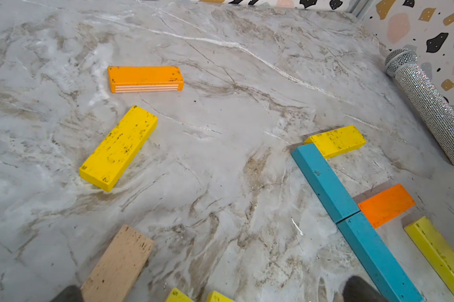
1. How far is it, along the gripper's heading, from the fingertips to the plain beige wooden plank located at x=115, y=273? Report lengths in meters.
about 0.063 m
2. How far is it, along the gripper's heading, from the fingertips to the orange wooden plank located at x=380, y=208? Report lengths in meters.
about 0.166 m
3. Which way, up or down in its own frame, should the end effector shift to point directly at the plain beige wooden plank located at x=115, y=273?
down
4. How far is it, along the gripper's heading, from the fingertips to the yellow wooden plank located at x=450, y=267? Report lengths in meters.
about 0.125 m
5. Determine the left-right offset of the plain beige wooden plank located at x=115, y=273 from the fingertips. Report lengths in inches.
left 2.5 in
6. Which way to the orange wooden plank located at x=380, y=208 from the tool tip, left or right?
right
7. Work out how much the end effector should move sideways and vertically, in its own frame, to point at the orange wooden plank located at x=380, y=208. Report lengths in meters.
right 0.201 m, then down 0.092 m
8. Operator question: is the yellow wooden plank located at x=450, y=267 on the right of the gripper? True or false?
true
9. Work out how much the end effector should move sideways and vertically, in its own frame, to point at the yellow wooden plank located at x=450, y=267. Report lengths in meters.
right 0.263 m, then down 0.133 m
